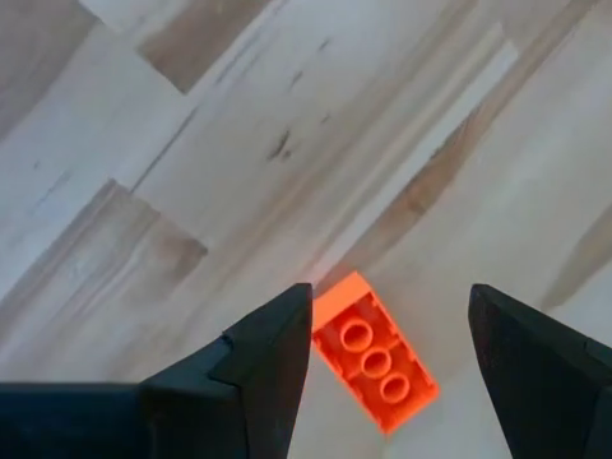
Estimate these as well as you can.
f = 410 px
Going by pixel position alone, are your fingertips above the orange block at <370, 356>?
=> yes
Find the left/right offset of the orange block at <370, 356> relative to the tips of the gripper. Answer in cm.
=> left 0.6 centimeters
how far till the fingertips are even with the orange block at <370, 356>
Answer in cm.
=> 4.8 centimeters
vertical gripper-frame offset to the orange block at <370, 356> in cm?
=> down 5.2 centimeters
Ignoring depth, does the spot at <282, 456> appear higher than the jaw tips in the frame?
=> no
